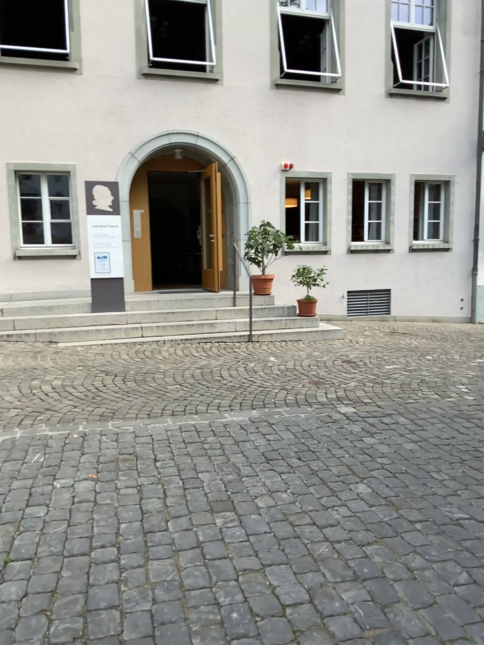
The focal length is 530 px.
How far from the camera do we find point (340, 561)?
7.87ft

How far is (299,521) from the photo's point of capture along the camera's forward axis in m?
2.77

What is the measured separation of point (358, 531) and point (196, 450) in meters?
1.46

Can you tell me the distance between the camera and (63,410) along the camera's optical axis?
184 inches

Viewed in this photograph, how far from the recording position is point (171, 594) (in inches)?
84.7

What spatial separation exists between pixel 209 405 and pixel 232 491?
1.88 meters

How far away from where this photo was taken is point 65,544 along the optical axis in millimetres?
2516

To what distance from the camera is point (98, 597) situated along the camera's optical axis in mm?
2137

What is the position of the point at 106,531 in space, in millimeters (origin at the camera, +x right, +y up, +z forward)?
(-675, -1039, 2631)

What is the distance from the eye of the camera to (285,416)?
4.74 metres

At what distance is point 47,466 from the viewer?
347cm

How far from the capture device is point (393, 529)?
2.70 meters

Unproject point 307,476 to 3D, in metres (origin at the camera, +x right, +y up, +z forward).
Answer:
(0.41, -0.98, 3.37)

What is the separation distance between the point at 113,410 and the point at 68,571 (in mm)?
2464

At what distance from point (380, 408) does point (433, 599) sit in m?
2.91

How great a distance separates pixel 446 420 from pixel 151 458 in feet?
8.48

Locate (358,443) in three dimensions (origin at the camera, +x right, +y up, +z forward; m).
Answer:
(0.87, -0.93, 4.03)
